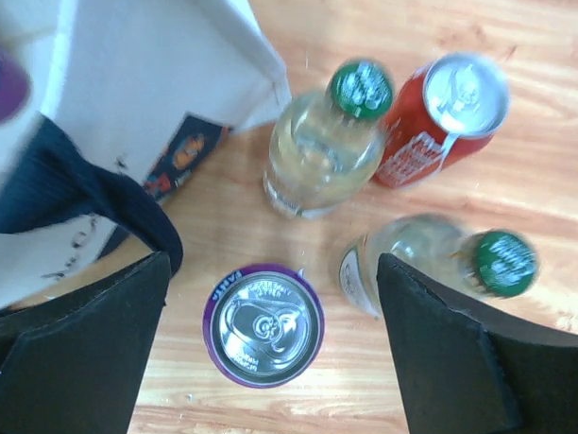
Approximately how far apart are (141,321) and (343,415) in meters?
0.224

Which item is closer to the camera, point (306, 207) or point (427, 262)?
point (427, 262)

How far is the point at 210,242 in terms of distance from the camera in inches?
11.65

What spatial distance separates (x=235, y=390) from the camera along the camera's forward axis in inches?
11.01

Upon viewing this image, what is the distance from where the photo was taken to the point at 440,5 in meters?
0.363

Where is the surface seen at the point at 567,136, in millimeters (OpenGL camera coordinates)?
(273, 79, -356)

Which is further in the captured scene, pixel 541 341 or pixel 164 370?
pixel 164 370

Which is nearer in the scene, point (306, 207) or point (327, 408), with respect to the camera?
point (306, 207)

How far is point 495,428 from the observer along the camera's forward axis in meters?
0.070

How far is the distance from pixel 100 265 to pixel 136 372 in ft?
0.618

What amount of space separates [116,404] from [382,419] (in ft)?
0.809

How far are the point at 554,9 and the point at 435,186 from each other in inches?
9.58

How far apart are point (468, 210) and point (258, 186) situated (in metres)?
0.190

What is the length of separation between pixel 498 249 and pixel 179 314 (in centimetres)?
22.7

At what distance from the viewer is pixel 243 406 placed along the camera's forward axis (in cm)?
27.9

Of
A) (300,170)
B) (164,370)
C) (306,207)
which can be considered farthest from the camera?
(164,370)

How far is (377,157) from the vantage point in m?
0.199

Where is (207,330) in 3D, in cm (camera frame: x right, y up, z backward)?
(-4.0, -5.6, -18.2)

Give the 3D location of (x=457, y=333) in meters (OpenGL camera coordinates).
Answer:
(0.037, -0.026, -0.081)

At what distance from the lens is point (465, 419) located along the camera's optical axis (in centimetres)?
7.8

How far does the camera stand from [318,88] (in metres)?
0.331

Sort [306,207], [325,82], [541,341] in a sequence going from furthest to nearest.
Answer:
[325,82] > [306,207] > [541,341]

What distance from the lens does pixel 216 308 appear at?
0.183 m
